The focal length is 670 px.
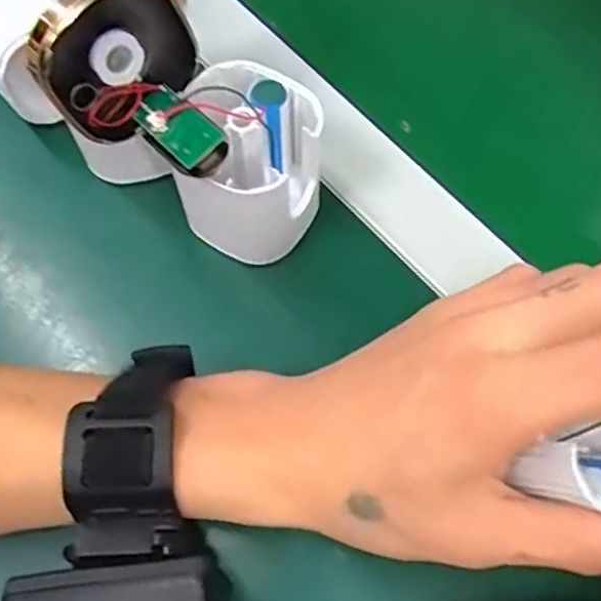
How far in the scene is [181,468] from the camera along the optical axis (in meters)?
0.218

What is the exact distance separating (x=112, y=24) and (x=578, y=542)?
8.65 inches

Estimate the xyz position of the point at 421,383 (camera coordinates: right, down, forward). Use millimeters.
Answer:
(36, 25, 199)

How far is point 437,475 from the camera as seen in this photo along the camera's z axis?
194mm

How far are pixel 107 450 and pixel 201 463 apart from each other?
0.099 feet

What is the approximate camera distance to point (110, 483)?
0.701 feet

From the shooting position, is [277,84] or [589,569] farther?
[277,84]

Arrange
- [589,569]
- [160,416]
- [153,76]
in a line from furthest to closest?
[153,76], [160,416], [589,569]

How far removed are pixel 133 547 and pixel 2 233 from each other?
16.3 cm

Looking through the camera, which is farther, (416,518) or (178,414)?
(178,414)

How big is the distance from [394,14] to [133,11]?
0.801 feet

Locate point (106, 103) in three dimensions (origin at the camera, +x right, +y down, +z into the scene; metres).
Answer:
(-0.069, -0.070, 0.238)

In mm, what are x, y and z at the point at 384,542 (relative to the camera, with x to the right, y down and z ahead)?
(26, 75, 208)

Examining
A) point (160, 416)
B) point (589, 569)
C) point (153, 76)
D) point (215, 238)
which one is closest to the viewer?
point (589, 569)

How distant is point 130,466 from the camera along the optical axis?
8.41 inches

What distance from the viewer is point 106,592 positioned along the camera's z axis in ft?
0.709

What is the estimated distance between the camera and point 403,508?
0.659 ft

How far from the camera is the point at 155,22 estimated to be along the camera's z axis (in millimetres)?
233

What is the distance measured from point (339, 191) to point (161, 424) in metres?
0.139

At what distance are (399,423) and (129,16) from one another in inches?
6.27

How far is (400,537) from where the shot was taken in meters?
0.206

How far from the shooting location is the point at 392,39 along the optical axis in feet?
1.395

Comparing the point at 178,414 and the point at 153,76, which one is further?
the point at 153,76
